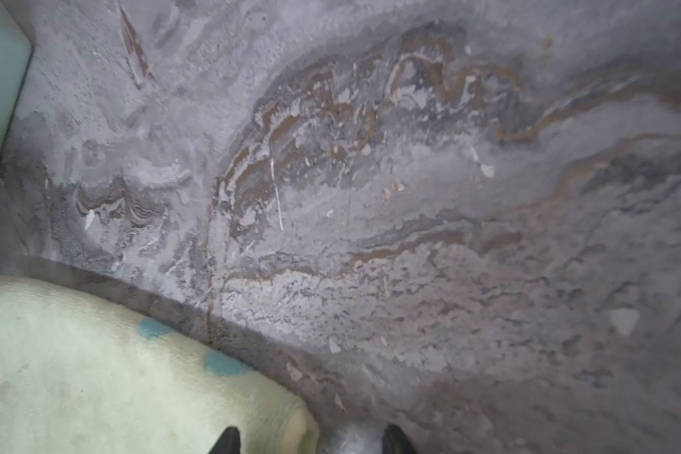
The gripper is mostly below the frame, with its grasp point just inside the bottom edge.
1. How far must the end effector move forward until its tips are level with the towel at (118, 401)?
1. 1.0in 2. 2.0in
2
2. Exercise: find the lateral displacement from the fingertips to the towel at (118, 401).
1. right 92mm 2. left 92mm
2
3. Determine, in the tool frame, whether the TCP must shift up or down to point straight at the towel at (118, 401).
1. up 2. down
2
